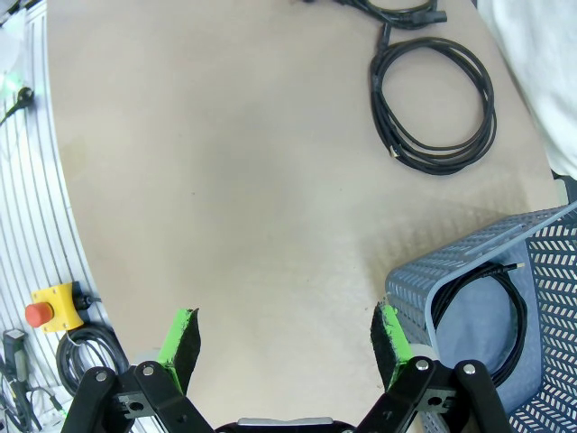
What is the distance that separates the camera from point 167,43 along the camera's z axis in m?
0.331

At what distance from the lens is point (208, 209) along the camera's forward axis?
0.332 metres

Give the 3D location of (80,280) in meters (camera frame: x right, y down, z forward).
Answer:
(-0.349, 0.097, 0.467)

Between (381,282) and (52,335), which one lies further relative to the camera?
(52,335)

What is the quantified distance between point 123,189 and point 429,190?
0.340 m

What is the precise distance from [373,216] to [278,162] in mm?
114

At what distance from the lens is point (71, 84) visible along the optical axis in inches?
12.89

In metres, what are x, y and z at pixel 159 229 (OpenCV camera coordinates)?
(-0.138, 0.006, 0.331)

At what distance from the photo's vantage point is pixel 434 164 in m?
0.328

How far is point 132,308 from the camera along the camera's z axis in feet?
1.081

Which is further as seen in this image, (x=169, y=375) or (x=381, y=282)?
(x=381, y=282)

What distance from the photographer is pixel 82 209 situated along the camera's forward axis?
0.328 metres

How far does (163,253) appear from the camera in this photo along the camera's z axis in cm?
33.1

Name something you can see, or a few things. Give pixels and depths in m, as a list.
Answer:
- yellow emergency-stop box (50,309): 0.404 m

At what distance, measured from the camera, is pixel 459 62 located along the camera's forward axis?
13.20 inches

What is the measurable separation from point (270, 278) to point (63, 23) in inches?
18.23

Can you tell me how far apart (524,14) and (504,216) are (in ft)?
0.898
